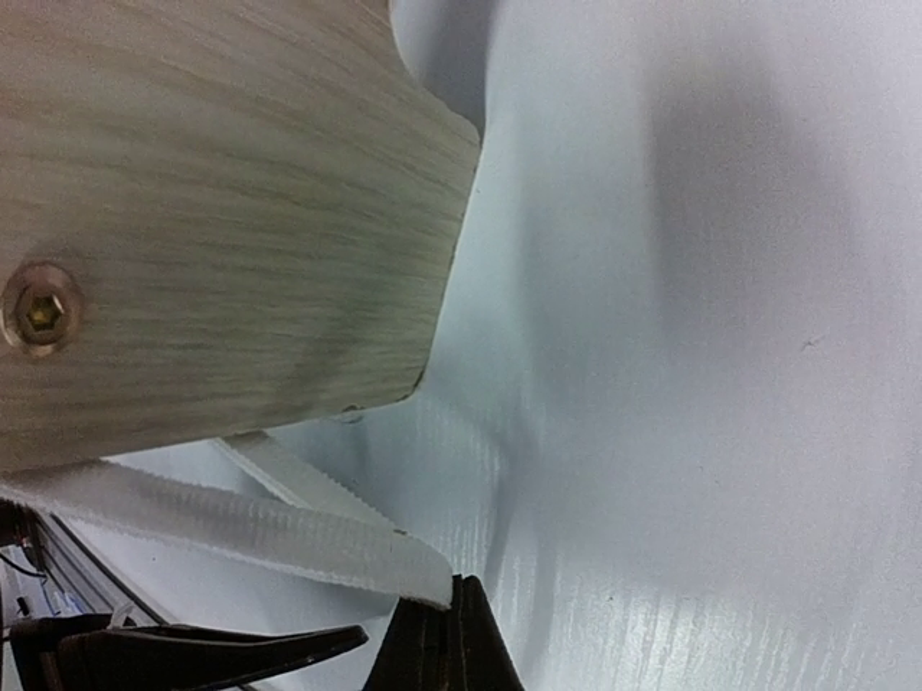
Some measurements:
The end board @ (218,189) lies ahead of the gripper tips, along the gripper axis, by 10mm.
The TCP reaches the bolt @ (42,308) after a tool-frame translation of 51mm left, 71mm up and 15mm back.
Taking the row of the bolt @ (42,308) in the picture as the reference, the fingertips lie below it.
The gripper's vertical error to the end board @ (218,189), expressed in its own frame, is 80mm up.
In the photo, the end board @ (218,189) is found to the left of the gripper.
